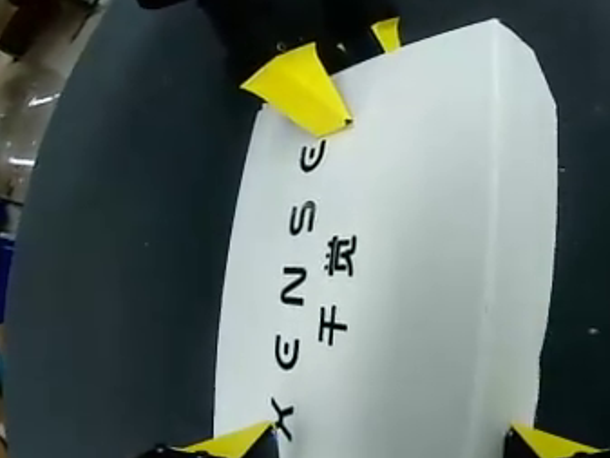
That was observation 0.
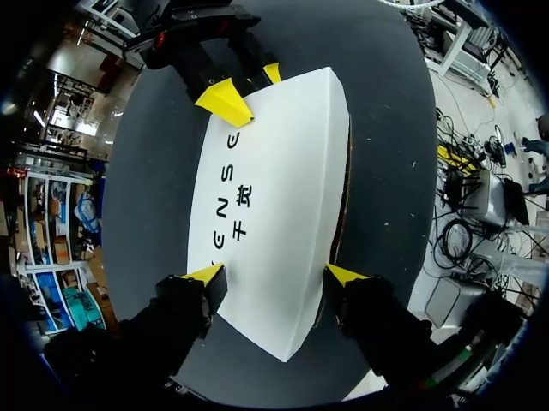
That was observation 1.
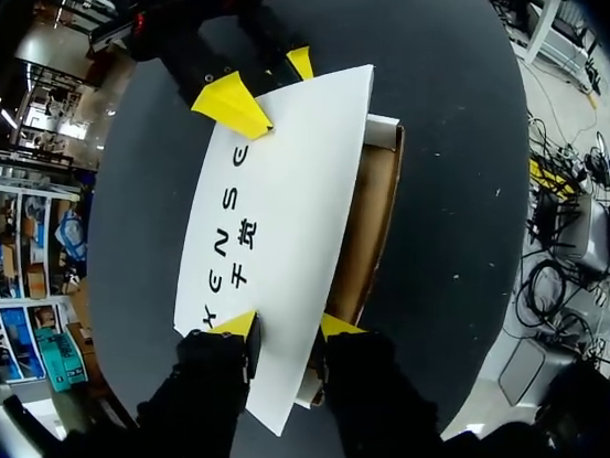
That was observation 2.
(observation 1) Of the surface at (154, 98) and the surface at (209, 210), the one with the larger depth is the surface at (154, 98).
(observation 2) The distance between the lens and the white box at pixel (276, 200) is 0.114 meters.
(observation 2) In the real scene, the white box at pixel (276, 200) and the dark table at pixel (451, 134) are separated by 0.140 meters, point to point.
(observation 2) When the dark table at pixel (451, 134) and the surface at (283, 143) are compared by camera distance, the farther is the dark table at pixel (451, 134).
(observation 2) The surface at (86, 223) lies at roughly 1.421 meters from the camera.
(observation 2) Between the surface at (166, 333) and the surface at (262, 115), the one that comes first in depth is the surface at (262, 115).
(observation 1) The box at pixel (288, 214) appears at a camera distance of 0.101 meters.
